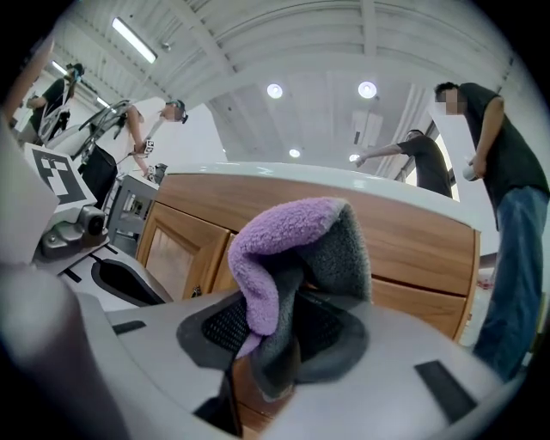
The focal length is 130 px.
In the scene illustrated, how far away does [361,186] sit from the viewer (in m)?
0.10

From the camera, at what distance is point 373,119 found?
272.1 cm

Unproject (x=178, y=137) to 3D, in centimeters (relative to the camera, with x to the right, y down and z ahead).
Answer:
(-234.5, -210.4, 237.8)

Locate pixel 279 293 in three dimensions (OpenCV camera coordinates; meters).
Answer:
(0.004, 0.052, 0.090)

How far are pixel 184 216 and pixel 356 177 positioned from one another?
23.4 cm

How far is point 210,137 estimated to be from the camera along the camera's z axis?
3.46 meters

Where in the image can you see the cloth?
[288,250]

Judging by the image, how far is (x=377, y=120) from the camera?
2679mm

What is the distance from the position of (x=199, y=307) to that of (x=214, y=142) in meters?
4.95

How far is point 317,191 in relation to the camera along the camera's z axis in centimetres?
11.8

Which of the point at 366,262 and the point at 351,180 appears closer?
the point at 366,262

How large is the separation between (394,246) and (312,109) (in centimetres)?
491.7

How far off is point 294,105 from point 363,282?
498.7 centimetres

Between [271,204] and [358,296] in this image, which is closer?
[358,296]

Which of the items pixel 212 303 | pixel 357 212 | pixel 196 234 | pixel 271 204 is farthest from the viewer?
pixel 196 234

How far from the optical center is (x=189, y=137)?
270.5 centimetres

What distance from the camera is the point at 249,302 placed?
0.251 ft

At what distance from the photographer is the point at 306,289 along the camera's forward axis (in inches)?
3.84
